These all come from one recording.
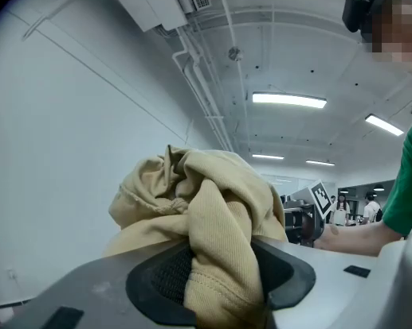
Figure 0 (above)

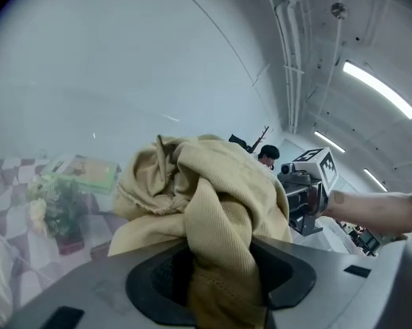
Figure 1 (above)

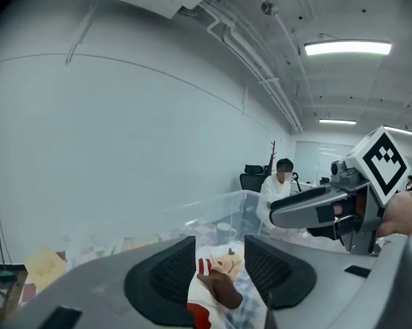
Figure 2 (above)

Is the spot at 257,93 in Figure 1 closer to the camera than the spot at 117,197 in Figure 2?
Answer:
No
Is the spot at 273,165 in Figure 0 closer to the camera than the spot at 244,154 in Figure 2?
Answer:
No
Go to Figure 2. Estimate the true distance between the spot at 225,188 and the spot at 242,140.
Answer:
Roughly 0.99 meters
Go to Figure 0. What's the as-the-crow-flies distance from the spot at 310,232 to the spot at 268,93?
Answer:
Roughly 2.01 meters
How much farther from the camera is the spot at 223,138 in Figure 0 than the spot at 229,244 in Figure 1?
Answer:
3.28 meters
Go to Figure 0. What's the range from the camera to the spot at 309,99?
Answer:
Roughly 1.32 meters
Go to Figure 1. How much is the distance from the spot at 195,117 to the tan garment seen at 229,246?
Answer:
Roughly 1.65 meters
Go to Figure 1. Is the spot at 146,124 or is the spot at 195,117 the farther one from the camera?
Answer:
The spot at 195,117
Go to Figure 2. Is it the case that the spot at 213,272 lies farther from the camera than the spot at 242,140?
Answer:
No
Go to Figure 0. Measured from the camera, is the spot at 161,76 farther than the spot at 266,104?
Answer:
No
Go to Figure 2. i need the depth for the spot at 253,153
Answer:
Roughly 2.54 meters
